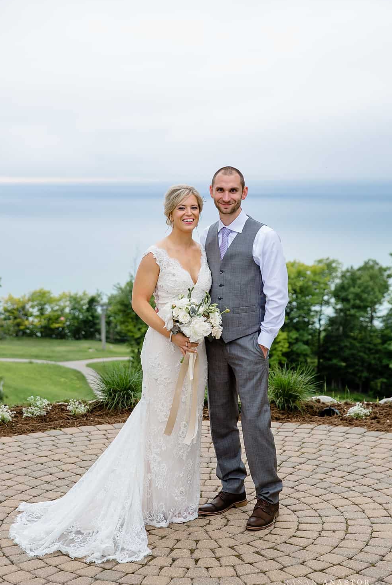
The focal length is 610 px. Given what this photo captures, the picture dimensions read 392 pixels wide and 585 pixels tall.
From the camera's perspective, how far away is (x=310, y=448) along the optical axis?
591 centimetres

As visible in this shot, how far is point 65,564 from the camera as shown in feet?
12.1

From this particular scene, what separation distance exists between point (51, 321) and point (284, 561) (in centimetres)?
1789

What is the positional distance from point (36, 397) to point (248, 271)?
429 cm

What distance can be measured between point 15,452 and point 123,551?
2.34 m

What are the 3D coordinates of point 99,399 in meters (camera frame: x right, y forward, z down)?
(-1.18, 7.39, 1.31)

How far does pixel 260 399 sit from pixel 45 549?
5.57 ft

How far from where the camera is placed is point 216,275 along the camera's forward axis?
13.9ft

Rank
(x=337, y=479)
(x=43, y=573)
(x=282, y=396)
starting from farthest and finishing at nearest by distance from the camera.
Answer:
(x=282, y=396) → (x=337, y=479) → (x=43, y=573)

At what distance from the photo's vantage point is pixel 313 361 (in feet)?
76.2

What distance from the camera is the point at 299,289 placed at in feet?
74.9

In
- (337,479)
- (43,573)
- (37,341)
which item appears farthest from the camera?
(37,341)

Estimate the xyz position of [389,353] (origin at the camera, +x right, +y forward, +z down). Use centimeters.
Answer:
(757, 2391, 240)

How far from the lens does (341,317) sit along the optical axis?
23989 mm

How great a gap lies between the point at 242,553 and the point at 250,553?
0.05 meters

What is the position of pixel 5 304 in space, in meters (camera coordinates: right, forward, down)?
(-6.35, 20.30, 0.41)

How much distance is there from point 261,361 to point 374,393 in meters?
20.6

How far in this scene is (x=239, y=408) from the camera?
7568 mm

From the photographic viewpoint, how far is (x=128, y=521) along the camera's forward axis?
13.1ft

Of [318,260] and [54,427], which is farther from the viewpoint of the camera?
[318,260]

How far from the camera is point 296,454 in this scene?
5707 mm

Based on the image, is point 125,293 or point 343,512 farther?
point 125,293

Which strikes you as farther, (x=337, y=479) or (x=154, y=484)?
(x=337, y=479)
